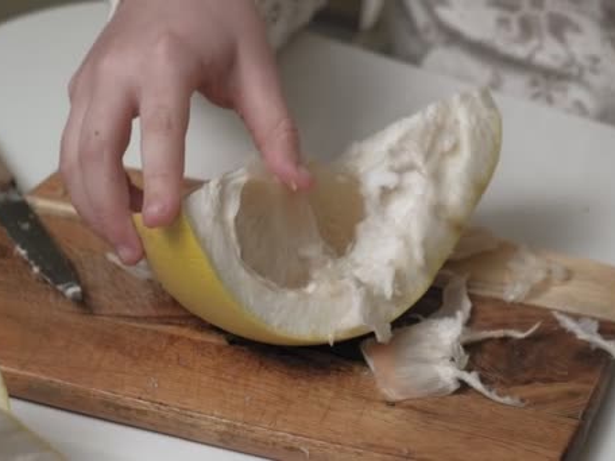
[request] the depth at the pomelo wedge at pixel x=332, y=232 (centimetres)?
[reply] 67.5 cm
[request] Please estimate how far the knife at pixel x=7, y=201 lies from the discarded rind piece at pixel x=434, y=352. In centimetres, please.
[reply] 21.2 cm
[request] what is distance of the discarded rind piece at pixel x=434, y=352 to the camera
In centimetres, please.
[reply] 63.2 cm
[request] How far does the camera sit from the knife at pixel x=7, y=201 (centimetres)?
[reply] 71.1 cm
